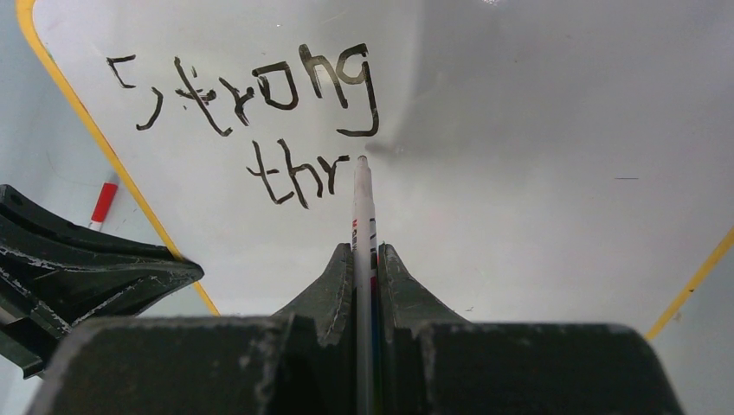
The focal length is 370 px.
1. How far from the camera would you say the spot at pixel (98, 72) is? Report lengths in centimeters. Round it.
18 centimeters from the camera.
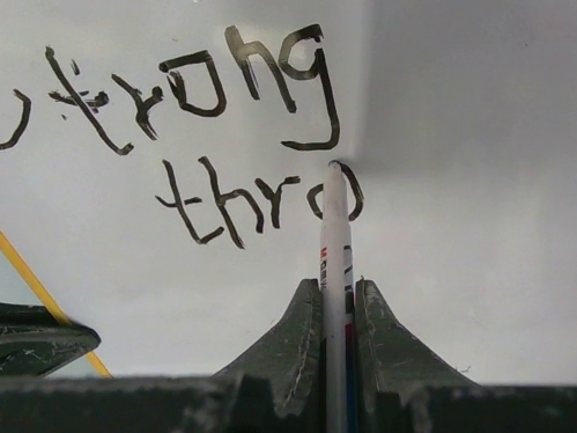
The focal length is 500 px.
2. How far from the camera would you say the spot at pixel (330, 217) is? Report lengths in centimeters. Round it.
16 centimeters from the camera.
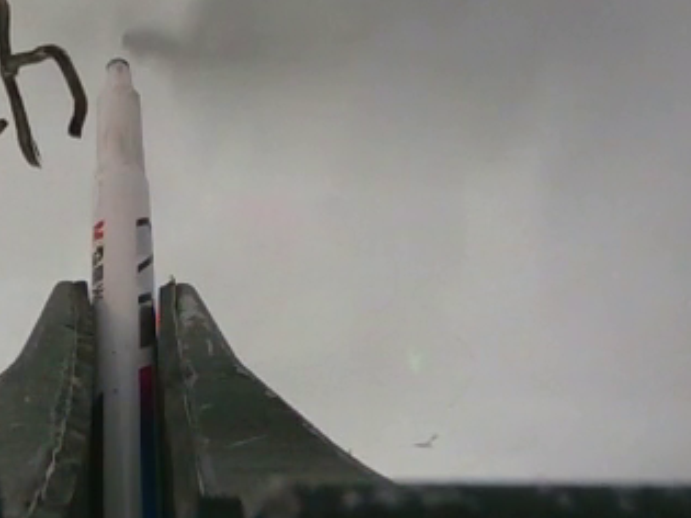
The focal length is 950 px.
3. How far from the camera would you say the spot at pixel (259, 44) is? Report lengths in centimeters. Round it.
19 centimeters from the camera.
